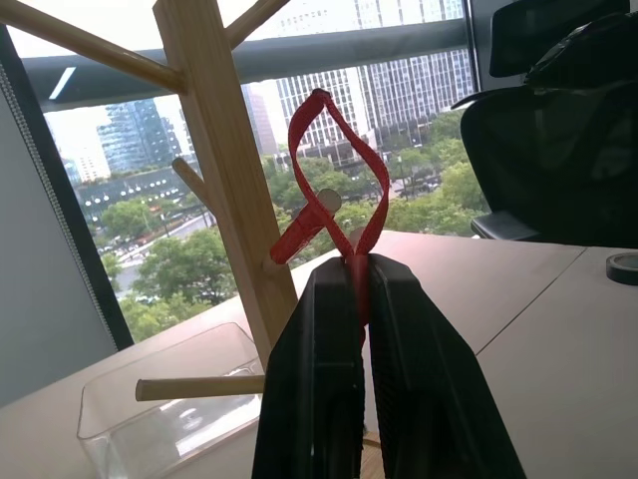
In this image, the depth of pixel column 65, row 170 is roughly 72.4 centimeters.
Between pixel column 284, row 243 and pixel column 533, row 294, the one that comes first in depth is pixel column 284, row 243.
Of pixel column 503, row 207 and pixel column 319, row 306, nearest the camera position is pixel column 319, row 306.
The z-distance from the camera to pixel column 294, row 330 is 7.0 centimeters.
